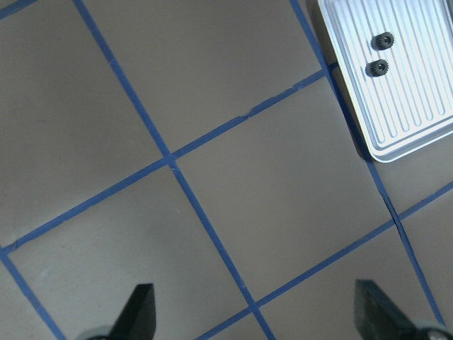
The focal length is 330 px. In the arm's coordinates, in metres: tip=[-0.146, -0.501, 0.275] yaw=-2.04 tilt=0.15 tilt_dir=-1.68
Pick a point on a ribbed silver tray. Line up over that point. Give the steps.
Ribbed silver tray: pixel (417, 106)
Where the gripper would land: (208, 201)
Offset right in the picture: about 0.298 m
Offset up in the picture: about 0.122 m
Picture right, in the arm's axes = (cos(yaw), sin(yaw)) = (cos(-2.04), sin(-2.04)) = (-0.452, -0.892)
Picture up, in the arm's axes = (-sin(yaw), cos(yaw)) = (0.892, -0.452)
Move = offset right * picture right + offset up * picture up = 0.298 * (-0.452, -0.892) + 0.122 * (0.892, -0.452) = (-0.026, -0.321) m
Goal = tip + move = (-0.146, -0.501) + (-0.026, -0.321) = (-0.172, -0.822) m
Length of the move = sqrt((-0.026)^2 + (-0.321)^2) = 0.322 m
Lined up to begin with (within 0.02 m)? 0.322 >= 0.02, so no
